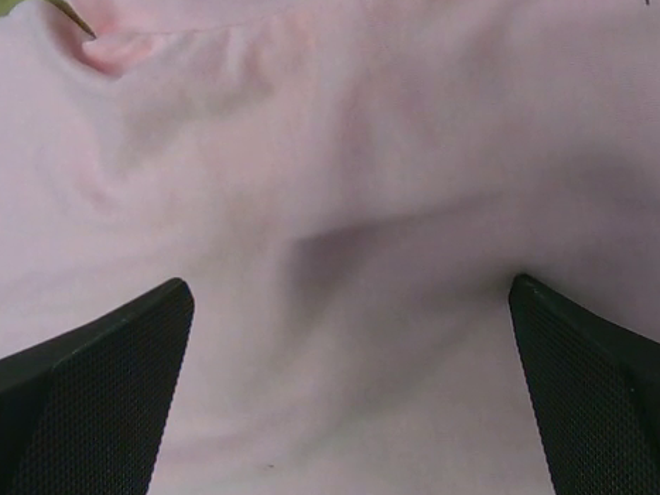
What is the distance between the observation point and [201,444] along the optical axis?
0.214m

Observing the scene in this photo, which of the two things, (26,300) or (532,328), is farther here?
(26,300)

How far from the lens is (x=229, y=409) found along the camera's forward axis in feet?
0.671

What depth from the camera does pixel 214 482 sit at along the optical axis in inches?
8.51

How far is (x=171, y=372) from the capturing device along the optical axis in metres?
0.139

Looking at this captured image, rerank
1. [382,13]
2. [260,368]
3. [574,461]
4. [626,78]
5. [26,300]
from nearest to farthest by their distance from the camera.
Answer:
[574,461] → [626,78] → [382,13] → [260,368] → [26,300]

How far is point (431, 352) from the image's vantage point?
165 millimetres

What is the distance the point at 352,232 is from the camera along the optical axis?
166 millimetres

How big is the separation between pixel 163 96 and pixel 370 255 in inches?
3.46

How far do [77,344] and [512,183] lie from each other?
107mm

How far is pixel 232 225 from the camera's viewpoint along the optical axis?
0.186m

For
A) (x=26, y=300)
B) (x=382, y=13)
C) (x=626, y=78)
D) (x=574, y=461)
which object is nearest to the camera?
(x=574, y=461)

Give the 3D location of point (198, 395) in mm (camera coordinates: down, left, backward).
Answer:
(54, 48, -209)

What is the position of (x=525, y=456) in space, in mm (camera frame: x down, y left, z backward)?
(60, -57, -160)

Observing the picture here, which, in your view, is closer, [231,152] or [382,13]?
[382,13]

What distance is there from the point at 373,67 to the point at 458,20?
1.04 inches

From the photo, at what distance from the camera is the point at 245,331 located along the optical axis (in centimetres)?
19.3

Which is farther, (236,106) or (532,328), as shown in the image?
(236,106)

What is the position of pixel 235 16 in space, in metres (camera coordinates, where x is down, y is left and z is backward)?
(-0.071, 0.029, -0.168)

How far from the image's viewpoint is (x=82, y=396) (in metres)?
0.098

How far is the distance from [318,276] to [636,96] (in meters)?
0.102

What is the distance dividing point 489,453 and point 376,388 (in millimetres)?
39
